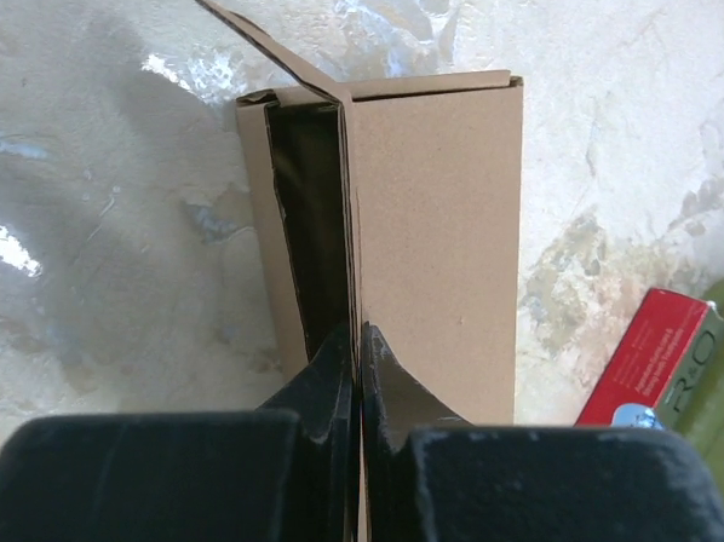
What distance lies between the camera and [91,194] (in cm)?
16.7

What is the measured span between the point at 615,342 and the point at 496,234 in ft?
0.742

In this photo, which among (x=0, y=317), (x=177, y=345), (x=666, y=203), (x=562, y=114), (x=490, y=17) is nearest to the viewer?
(x=0, y=317)

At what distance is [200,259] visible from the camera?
191 mm

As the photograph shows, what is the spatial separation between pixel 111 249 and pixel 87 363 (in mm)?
45

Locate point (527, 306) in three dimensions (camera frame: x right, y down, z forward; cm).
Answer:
(10.2, 2.2, 29.3)

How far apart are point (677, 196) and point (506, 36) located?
0.651 ft

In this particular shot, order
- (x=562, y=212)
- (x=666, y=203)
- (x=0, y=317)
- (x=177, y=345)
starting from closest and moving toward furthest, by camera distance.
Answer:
(x=0, y=317) → (x=177, y=345) → (x=562, y=212) → (x=666, y=203)

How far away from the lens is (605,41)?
0.268 meters

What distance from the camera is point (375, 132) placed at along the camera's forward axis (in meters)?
0.136

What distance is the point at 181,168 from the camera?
0.588 ft

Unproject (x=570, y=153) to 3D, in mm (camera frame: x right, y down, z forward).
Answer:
(122, -69, 277)

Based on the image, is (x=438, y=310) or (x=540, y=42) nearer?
(x=438, y=310)

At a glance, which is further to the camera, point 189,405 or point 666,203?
point 666,203

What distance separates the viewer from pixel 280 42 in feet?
0.603

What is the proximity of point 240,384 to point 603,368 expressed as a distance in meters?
0.272

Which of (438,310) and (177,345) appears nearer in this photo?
(438,310)

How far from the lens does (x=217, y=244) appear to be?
0.193m

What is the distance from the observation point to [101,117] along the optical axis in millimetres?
163

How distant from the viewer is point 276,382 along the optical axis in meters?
0.222

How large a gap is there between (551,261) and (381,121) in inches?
7.68

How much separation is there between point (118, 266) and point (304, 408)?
5.04 inches

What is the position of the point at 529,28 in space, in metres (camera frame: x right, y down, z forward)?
(0.085, -0.123, 0.241)
